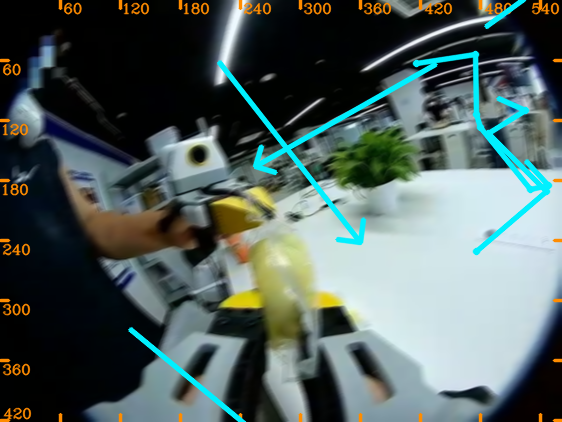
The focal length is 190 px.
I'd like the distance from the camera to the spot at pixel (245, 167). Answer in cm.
Along the camera's viewing axis, the spot at pixel (245, 167) is 581.4 centimetres out.
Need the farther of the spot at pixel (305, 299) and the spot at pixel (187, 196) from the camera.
Between the spot at pixel (305, 299) and the spot at pixel (187, 196), the greater distance from the camera belongs to the spot at pixel (187, 196).
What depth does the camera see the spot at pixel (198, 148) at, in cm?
The spot at pixel (198, 148) appears at a camera distance of 20.1 centimetres.
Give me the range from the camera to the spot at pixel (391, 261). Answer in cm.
The camera is separated from the spot at pixel (391, 261) by 41.9 centimetres.
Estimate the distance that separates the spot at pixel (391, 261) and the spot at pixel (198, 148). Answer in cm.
Measured in 3D, the distance from the spot at pixel (391, 261) to the spot at pixel (198, 148) is 49.6 centimetres.
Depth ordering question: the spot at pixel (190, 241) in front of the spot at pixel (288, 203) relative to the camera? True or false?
true
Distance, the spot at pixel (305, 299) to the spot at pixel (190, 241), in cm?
The straight-line distance between the spot at pixel (305, 299) and the spot at pixel (190, 241) is 23.0 centimetres.
